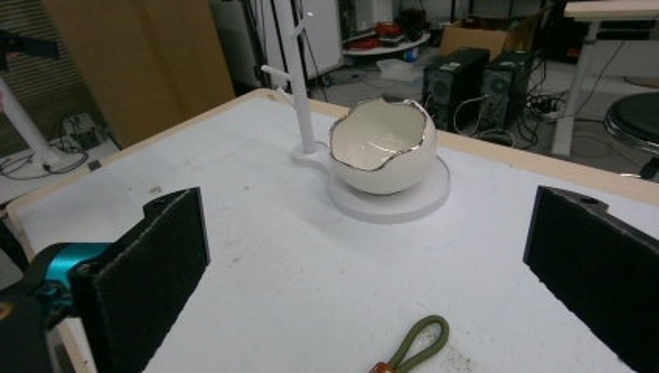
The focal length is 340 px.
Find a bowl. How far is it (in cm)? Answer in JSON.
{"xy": [381, 145], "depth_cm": 45.9}
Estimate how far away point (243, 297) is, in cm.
34.6
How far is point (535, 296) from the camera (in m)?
0.31
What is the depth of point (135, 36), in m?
1.68
